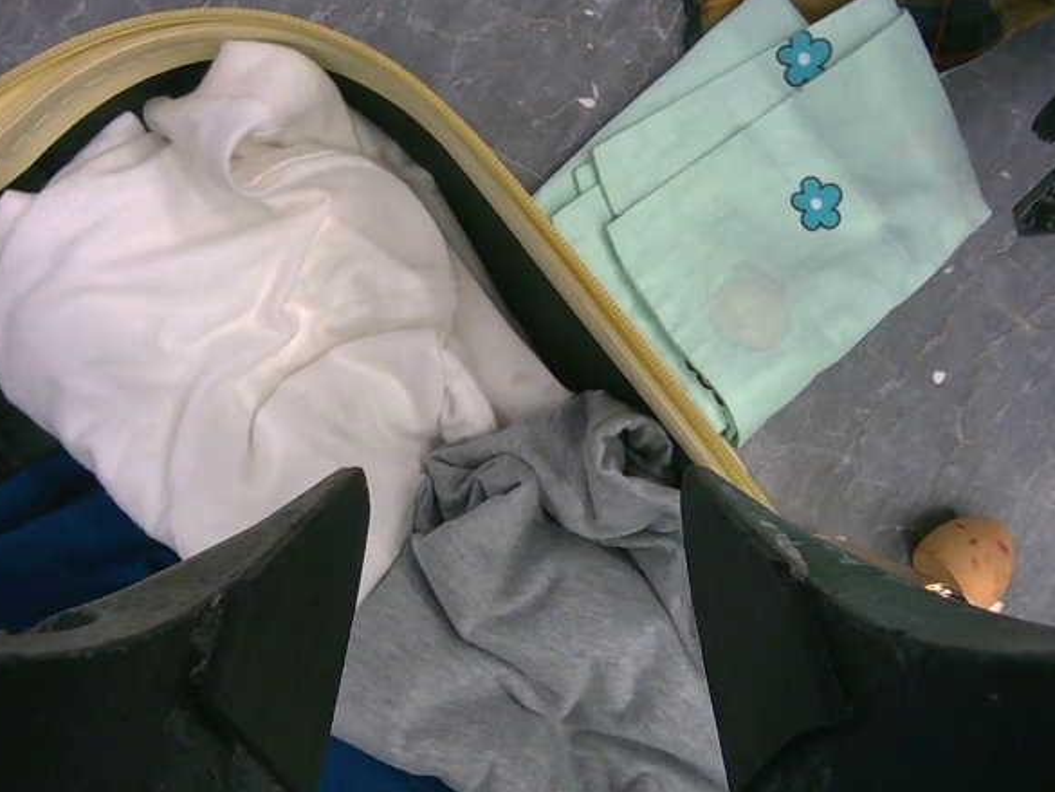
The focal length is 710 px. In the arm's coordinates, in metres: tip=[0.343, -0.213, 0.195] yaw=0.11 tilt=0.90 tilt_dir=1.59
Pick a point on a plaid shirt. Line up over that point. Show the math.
Plaid shirt: pixel (967, 2)
Going straight down, the gripper lands at: (491, 447)
Error right in the picture: about 0.218 m
Error up in the picture: about 0.196 m
Picture right, in the arm's axes = (cos(yaw), sin(yaw)) = (cos(0.11), sin(0.11)) = (0.994, 0.110)
Picture up, in the arm's axes = (-sin(yaw), cos(yaw)) = (-0.110, 0.994)
Move = error right * picture right + error up * picture up = 0.218 * (0.994, 0.110) + 0.196 * (-0.110, 0.994) = (0.195, 0.219) m
Target = tip + move = (0.343, -0.213) + (0.195, 0.219) = (0.538, 0.006) m
Distance to move = sqrt(0.195^2 + 0.219^2) = 0.293 m
Already lined up (within 0.02 m)? 0.293 >= 0.02, so no
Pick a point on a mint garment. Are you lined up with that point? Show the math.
Mint garment: pixel (812, 222)
Going straight down, the gripper lands at: (491, 447)
Error right in the picture: about 0.156 m
Error up in the picture: about 0.100 m
Picture right, in the arm's axes = (cos(yaw), sin(yaw)) = (cos(0.11), sin(0.11)) = (0.994, 0.110)
Picture up, in the arm's axes = (-sin(yaw), cos(yaw)) = (-0.110, 0.994)
Move = error right * picture right + error up * picture up = 0.156 * (0.994, 0.110) + 0.100 * (-0.110, 0.994) = (0.144, 0.117) m
Target = tip + move = (0.343, -0.213) + (0.144, 0.117) = (0.487, -0.096) m
Distance to move = sqrt(0.144^2 + 0.117^2) = 0.186 m
Lined up (within 0.02 m)? 0.186 >= 0.02, so no
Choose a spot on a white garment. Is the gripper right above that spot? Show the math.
White garment: pixel (226, 307)
Going straight down, the gripper lands at: (491, 447)
Error right in the picture: about -0.086 m
Error up in the picture: about 0.047 m
Picture right, in the arm's axes = (cos(yaw), sin(yaw)) = (cos(0.11), sin(0.11)) = (0.994, 0.110)
Picture up, in the arm's axes = (-sin(yaw), cos(yaw)) = (-0.110, 0.994)
Move = error right * picture right + error up * picture up = -0.086 * (0.994, 0.110) + 0.047 * (-0.110, 0.994) = (-0.091, 0.037) m
Target = tip + move = (0.343, -0.213) + (-0.091, 0.037) = (0.252, -0.176) m
Distance to move = sqrt((-0.091)^2 + 0.037^2) = 0.098 m
Lined up (within 0.02 m)? 0.098 >= 0.02, so no
